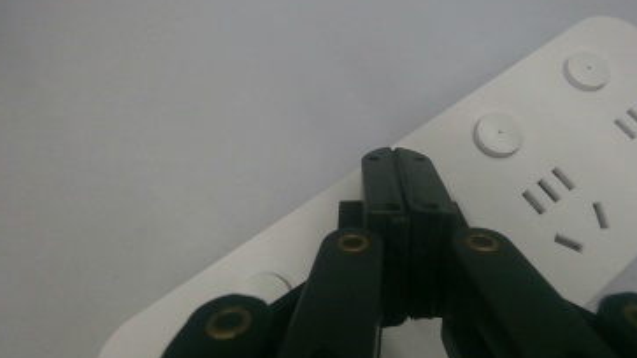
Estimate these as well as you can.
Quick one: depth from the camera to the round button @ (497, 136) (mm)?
119 millimeters, roughly.
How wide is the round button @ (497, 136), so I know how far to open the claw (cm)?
roughly 1.4 centimeters
